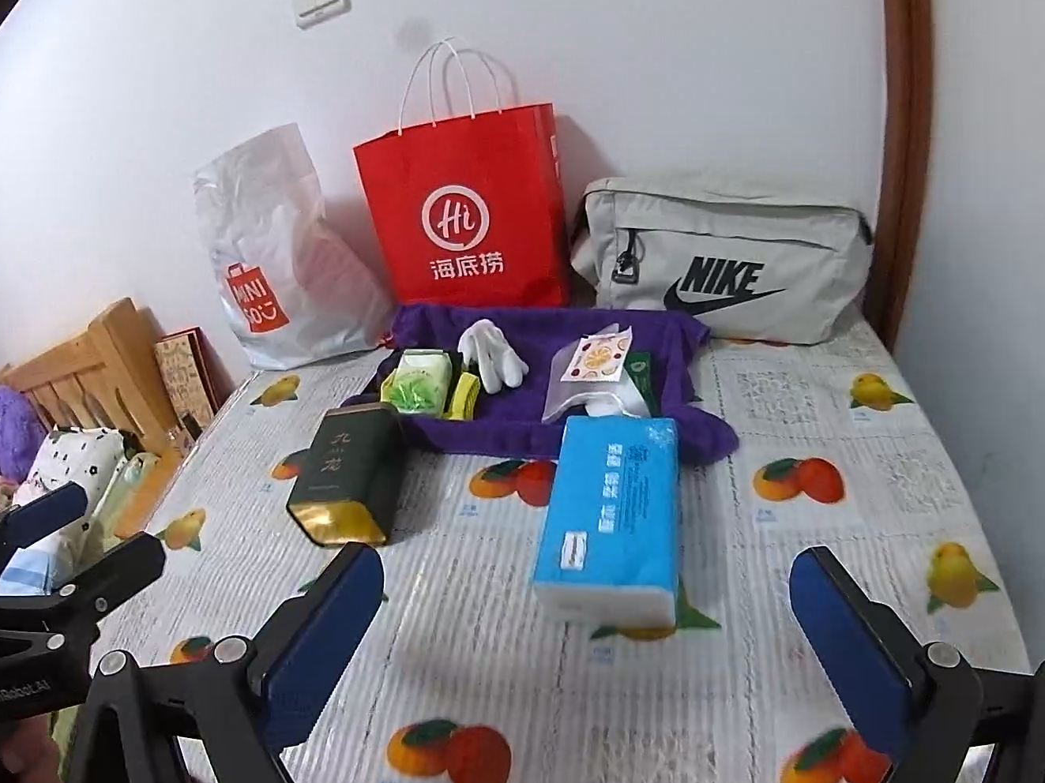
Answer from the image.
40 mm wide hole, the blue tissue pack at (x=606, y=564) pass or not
No
